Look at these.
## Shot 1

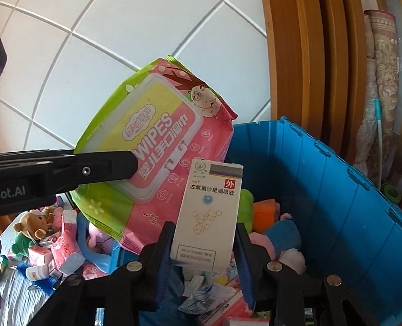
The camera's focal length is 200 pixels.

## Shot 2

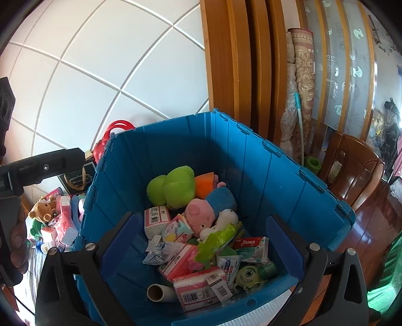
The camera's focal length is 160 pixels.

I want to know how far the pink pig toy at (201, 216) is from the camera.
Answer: Depth: 43.6 cm.
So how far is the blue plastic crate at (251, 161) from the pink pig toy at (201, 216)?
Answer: It comes to 21.0 cm.
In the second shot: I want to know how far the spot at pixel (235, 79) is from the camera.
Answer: Maybe 65.6 cm.
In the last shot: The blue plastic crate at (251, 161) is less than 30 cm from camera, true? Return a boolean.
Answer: False
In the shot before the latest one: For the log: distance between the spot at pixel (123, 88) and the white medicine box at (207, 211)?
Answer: Roughly 11.1 cm in a straight line.
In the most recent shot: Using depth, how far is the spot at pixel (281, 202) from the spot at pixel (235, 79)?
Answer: Around 62.6 cm.
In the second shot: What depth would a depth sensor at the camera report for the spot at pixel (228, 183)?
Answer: Depth: 55.8 cm.
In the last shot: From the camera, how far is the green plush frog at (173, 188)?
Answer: Approximately 47.1 cm.
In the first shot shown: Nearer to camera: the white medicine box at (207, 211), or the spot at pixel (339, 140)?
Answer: Pretty sure it's the white medicine box at (207, 211).
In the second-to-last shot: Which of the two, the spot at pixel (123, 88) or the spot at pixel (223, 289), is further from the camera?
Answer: I'd go with the spot at pixel (223, 289).
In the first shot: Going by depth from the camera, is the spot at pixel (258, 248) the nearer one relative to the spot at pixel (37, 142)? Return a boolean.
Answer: True
